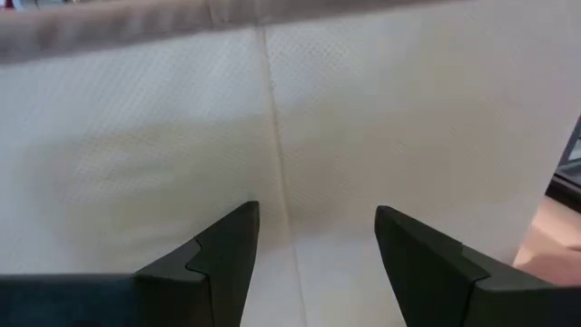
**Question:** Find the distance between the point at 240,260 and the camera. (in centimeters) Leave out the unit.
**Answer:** 8.0

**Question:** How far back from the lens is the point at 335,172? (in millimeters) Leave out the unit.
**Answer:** 116

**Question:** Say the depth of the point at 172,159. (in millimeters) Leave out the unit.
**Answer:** 100

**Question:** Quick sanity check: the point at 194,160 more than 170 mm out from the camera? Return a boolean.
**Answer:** false

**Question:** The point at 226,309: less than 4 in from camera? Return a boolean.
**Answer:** true

